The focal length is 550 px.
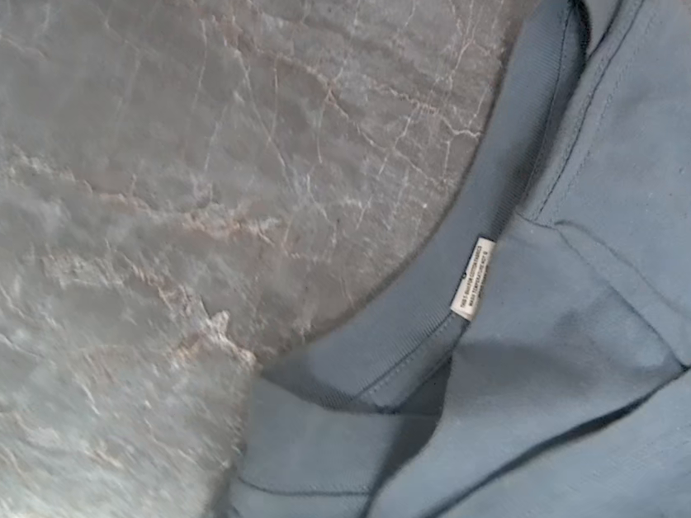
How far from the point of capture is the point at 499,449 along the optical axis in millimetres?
187

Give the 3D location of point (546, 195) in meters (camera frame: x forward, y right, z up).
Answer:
(0.197, 0.074, 0.022)

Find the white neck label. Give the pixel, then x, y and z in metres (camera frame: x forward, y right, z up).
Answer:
(472, 275), at (0.192, 0.046, -0.006)

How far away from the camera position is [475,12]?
0.202 meters

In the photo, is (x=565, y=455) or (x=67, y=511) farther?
(x=565, y=455)

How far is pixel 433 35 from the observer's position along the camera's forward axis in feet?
0.652

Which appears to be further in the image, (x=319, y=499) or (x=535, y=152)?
(x=535, y=152)

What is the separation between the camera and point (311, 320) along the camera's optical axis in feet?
0.598

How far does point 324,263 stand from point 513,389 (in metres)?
0.079

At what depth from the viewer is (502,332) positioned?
0.626 ft

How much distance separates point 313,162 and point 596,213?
105mm

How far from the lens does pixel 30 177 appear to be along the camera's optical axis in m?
0.174

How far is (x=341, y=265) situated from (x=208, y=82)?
2.62 inches

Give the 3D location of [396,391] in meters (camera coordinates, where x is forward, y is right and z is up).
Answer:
(0.184, 0.018, -0.042)

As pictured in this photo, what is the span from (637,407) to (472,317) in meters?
0.075

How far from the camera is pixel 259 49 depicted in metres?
0.188

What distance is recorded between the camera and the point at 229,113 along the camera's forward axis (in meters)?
0.185

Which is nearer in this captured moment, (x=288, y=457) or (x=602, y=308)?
(x=288, y=457)
